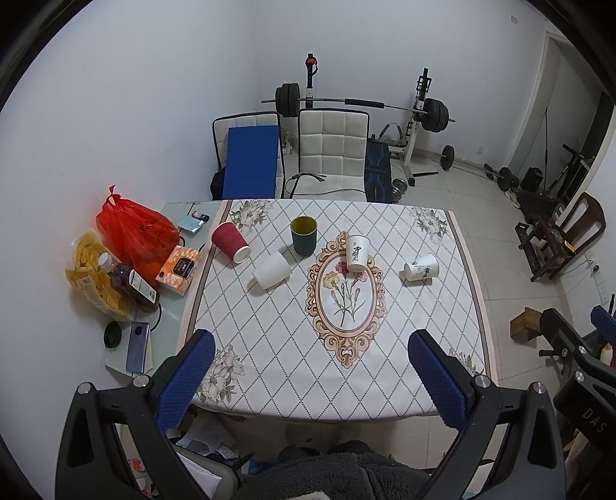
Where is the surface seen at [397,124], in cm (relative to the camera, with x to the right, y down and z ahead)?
(111.1, -170.7, 247.1)

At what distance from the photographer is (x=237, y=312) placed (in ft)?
2.072

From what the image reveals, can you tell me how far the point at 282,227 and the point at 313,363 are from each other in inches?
18.72

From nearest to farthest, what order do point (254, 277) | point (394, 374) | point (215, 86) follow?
point (394, 374), point (254, 277), point (215, 86)

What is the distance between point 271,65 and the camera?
6.224ft

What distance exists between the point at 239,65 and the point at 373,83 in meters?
1.475

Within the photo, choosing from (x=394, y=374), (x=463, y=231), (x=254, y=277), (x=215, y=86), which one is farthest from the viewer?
(x=463, y=231)

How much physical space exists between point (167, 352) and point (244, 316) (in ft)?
0.888

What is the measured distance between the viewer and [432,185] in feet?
8.273

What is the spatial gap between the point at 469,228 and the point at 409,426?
2.039 m

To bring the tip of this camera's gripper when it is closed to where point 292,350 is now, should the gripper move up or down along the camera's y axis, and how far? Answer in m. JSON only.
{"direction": "down", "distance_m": 0.197}

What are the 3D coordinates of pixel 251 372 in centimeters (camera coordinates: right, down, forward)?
(-14.5, 28.2, 52.8)

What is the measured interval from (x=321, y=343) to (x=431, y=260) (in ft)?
1.329

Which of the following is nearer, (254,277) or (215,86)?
(254,277)

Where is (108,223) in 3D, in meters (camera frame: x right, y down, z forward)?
(-0.660, -0.119, 0.556)

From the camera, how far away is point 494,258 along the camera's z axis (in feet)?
6.058

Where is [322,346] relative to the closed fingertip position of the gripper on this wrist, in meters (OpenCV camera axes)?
(0.033, 0.185, 0.435)

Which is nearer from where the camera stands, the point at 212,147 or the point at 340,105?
the point at 212,147

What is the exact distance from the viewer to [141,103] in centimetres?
62.3

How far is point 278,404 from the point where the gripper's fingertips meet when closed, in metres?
0.469

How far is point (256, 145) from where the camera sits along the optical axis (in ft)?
4.416

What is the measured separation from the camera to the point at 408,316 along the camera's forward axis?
60.6 centimetres

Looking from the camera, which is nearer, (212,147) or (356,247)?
(356,247)

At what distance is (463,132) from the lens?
7.748 feet

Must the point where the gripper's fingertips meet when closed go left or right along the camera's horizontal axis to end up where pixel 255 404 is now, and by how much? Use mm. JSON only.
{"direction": "left", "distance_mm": 131}

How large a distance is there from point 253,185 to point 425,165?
2.556 metres

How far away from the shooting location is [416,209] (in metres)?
0.877
